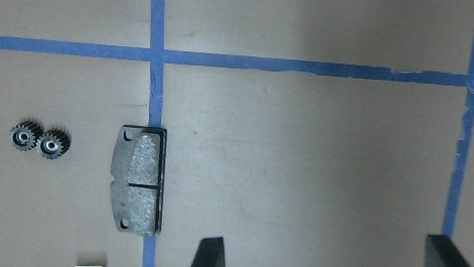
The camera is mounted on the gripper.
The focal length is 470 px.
length the block seen at [140, 178] please
Report lengths in m. Digits only. Answer: 0.090
Kindly provide the distance between the block seen at [140, 178] and the gears seen at [40, 140]. Report lengths in m. Digits only. Answer: 0.081
How far should the jaws open to grab the block seen at [140, 178]? Report lengths in m. Digits only. Answer: 0.042
